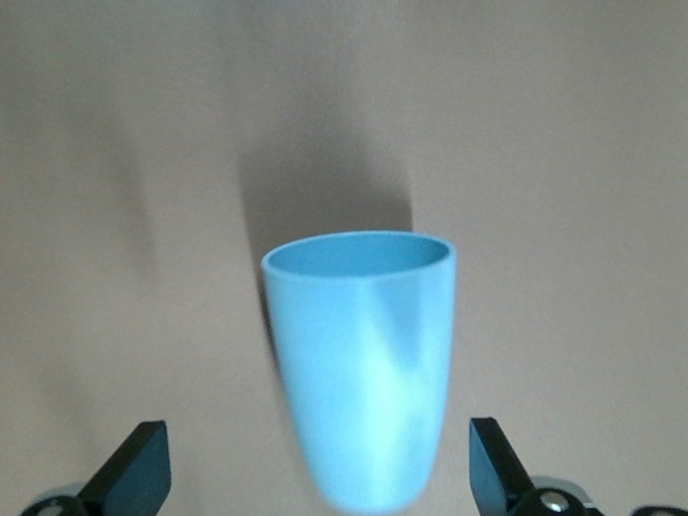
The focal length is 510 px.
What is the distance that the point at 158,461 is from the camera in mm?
144

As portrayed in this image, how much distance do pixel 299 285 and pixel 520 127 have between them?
137 mm

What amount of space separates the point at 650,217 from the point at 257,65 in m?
0.206

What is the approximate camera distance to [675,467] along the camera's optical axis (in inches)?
11.00

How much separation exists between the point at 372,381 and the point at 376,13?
0.160 meters

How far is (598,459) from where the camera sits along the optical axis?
0.273 meters

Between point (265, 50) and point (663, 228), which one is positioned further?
point (663, 228)

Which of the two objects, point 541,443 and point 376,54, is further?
point 541,443

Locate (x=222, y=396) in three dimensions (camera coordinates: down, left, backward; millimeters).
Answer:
(65, 57, -244)

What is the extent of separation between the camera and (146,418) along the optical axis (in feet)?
0.795

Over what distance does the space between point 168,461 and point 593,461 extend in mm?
226

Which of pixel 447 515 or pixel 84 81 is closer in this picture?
pixel 84 81

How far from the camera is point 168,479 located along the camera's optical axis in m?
0.152

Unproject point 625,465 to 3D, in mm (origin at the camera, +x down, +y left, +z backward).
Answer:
(112, -152, -275)

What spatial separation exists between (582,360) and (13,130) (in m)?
0.289

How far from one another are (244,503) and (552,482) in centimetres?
16.0

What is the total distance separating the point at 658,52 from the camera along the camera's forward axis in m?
0.242

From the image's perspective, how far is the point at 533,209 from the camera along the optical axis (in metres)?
0.247

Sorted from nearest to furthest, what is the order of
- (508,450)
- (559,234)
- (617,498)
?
1. (508,450)
2. (559,234)
3. (617,498)

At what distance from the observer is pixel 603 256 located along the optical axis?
255 mm

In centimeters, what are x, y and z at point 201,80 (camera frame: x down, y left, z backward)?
(-7.8, 6.2, -22.3)

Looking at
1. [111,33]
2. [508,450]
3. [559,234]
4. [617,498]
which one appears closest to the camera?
[508,450]

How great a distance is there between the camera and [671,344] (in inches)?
10.52
